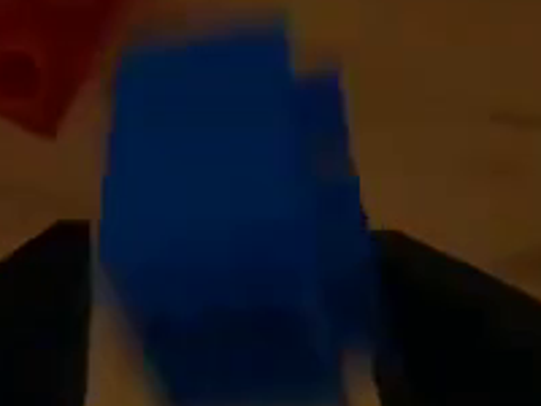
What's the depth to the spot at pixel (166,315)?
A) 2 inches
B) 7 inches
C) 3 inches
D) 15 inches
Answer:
C) 3 inches
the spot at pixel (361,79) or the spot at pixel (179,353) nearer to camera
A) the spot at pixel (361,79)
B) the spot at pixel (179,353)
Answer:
B) the spot at pixel (179,353)
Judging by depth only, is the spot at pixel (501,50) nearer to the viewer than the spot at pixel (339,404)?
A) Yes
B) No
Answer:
B) No
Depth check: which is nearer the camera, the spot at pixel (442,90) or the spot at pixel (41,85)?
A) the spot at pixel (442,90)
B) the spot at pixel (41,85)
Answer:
B) the spot at pixel (41,85)
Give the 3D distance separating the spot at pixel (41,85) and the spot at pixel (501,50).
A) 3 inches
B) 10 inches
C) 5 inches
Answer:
A) 3 inches
